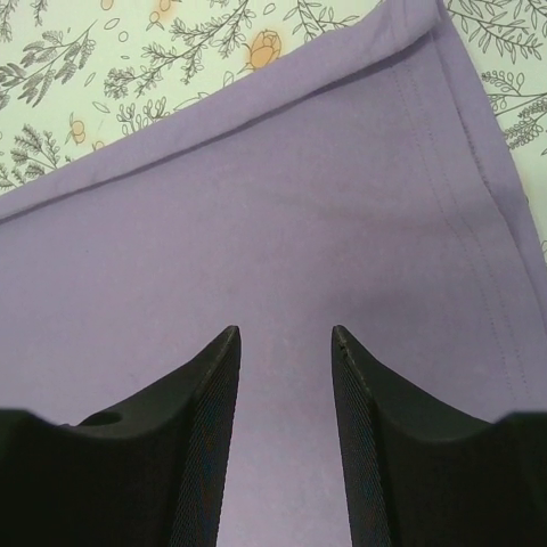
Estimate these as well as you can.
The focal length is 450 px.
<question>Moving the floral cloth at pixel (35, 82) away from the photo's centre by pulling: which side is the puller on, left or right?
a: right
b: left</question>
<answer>b</answer>
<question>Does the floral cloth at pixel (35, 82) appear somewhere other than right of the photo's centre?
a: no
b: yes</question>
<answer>b</answer>
